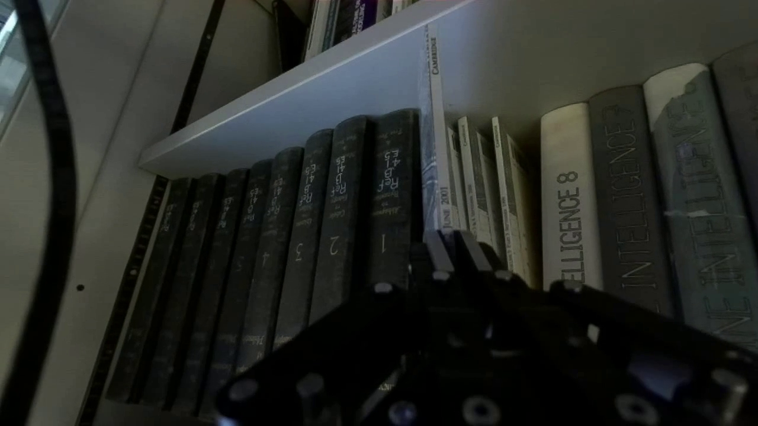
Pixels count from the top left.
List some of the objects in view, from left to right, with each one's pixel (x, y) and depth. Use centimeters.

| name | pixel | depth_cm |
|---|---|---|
| black hardcover book | [137, 350] | 47.2 |
| black hardcover book | [166, 364] | 44.4 |
| black hardcover book | [213, 286] | 45.9 |
| black hardcover book | [226, 339] | 41.2 |
| black hardcover book | [257, 339] | 37.8 |
| black hardcover book | [291, 32] | 71.9 |
| black hardcover book | [294, 305] | 35.5 |
| white book | [318, 26] | 63.4 |
| black hardcover book | [341, 254] | 33.5 |
| black hardcover book | [396, 218] | 32.7 |
| white book | [475, 178] | 32.7 |
| white book | [516, 176] | 36.1 |
| white book | [571, 249] | 30.0 |
| gray hardcover book | [636, 267] | 26.6 |
| gray hardcover book | [715, 258] | 24.0 |
| gray hardcover book | [735, 72] | 26.5 |

